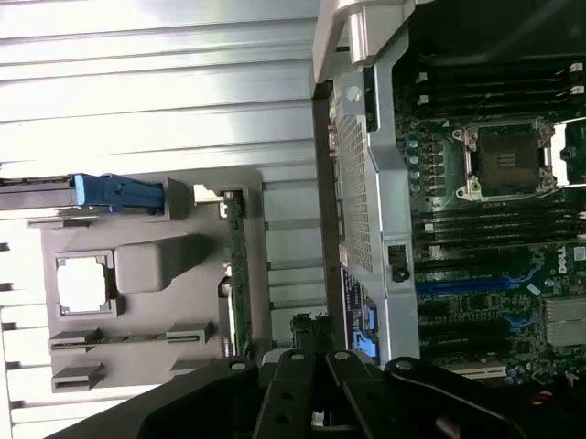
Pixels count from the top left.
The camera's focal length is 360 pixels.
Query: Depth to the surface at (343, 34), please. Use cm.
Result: It's roughly 22.0 cm from the lens.
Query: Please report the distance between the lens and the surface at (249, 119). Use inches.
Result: Estimated at 14.0 in.
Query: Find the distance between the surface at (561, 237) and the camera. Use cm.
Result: The depth is 34.2 cm.
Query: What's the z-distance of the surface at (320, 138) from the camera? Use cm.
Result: Roughly 34.1 cm.
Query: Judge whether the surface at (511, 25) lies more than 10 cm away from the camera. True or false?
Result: True.
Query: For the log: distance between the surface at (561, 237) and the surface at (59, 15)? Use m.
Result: They're about 0.538 m apart.
